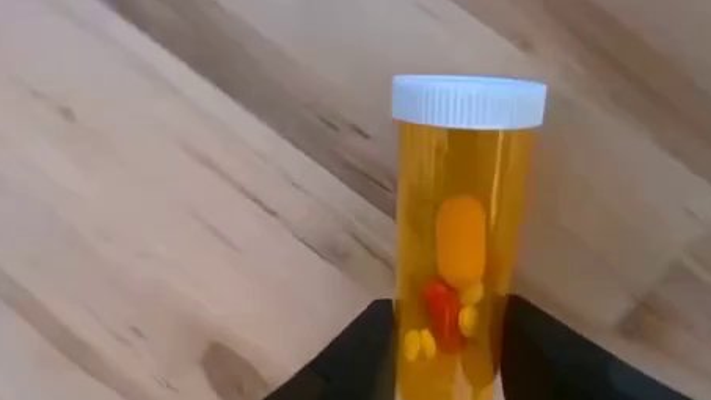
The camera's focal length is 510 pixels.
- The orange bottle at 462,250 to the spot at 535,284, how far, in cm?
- I get 2.4 cm.
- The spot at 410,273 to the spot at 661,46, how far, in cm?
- I get 6.1 cm.
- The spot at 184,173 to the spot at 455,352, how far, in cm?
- I get 7.9 cm.
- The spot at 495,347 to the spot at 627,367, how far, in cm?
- I get 2.9 cm.
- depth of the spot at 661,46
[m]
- About 0.087 m from the camera.
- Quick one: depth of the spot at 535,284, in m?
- I'd say 0.102 m.
